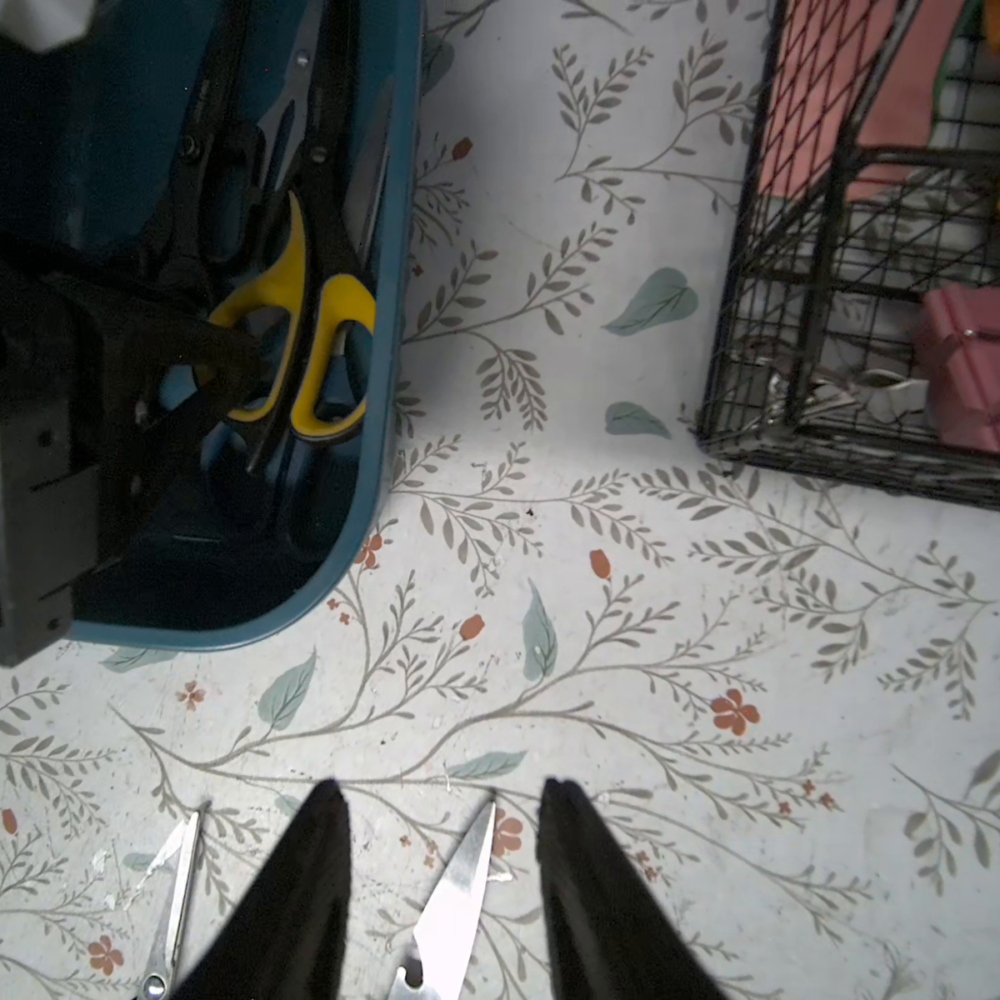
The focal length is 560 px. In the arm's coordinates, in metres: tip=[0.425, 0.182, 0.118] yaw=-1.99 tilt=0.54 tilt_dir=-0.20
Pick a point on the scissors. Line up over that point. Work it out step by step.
Scissors: at (451, 918)
Where the gripper would land: (495, 662)
Gap right in the image ≈ -0.015 m
Gap up in the image ≈ -0.086 m
Image right, in the arm's axes = (cos(yaw), sin(yaw)) = (cos(-1.99), sin(-1.99)) = (-0.407, -0.913)
Image up, in the arm's axes = (-sin(yaw), cos(yaw)) = (0.913, -0.407)
Move = gap right × image right + gap up × image up = -0.015 × (-0.407, -0.913) + (-0.086) × (0.913, -0.407) = (-0.072, 0.049) m
Goal = tip + move = (0.425, 0.182) + (-0.072, 0.049) = (0.353, 0.231) m
Length of the move = √((-0.072)² + 0.049²) = 0.087 m
Lined up before the move (within 0.02 m)? 0.087 ≥ 0.02, so no
